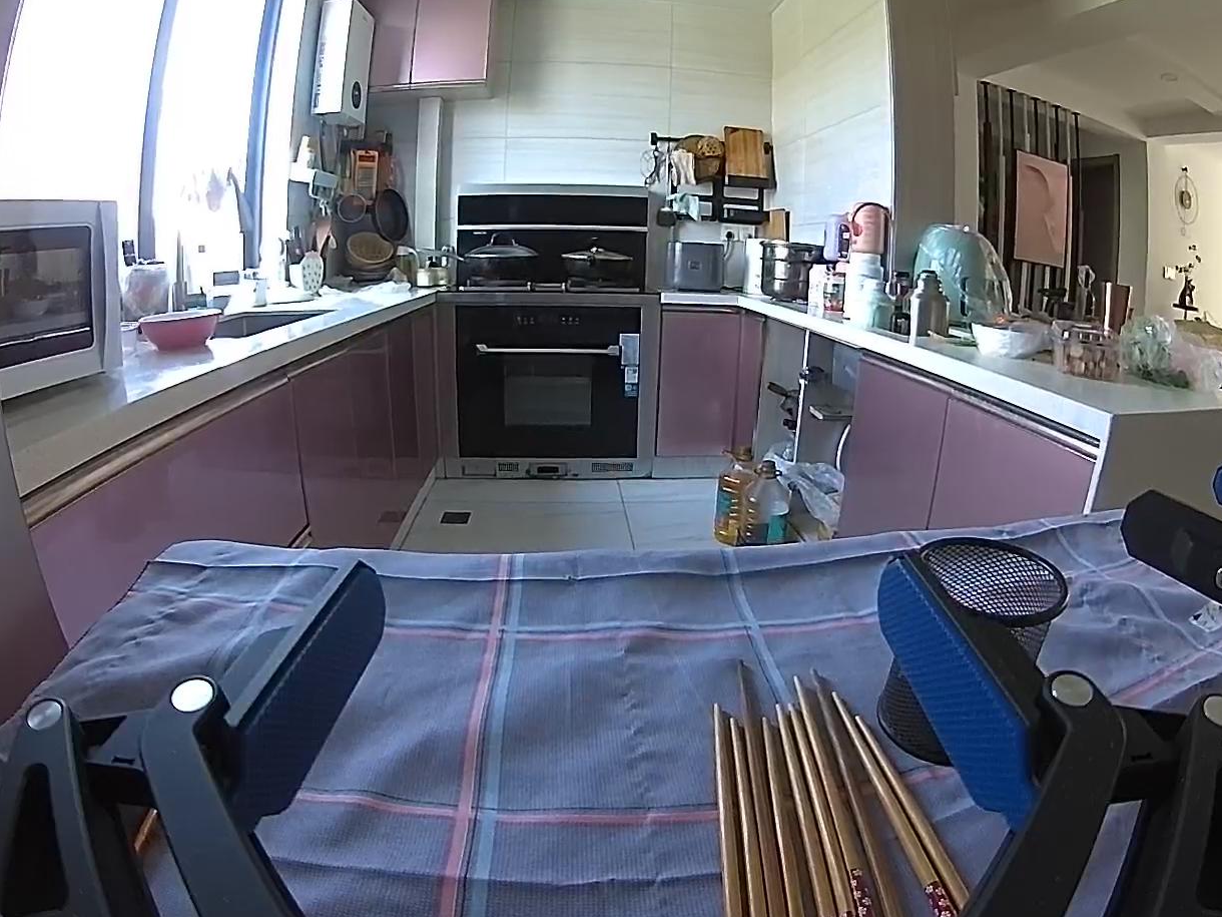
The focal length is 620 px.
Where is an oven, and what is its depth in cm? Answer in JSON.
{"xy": [554, 376], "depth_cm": 249.0}
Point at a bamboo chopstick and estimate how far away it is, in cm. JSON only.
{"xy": [721, 729], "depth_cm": 28.7}
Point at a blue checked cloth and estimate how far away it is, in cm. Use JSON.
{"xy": [499, 837], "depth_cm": 21.0}
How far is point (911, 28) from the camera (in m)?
1.663
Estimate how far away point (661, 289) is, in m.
2.789
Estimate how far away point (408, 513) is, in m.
2.022
